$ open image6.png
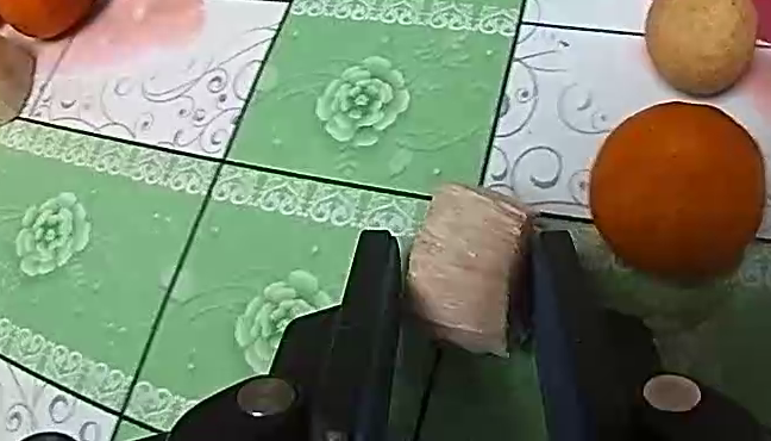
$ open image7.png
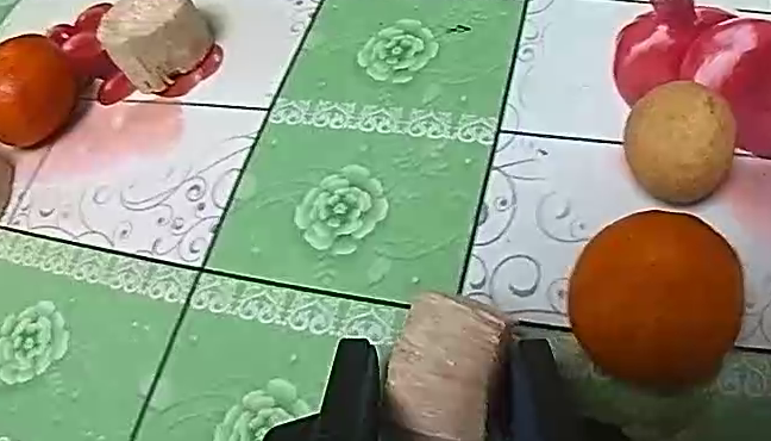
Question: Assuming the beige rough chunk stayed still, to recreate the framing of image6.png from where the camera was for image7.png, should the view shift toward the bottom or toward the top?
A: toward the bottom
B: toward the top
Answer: A: toward the bottom

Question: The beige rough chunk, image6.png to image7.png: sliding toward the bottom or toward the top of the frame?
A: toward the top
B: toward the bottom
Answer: B: toward the bottom

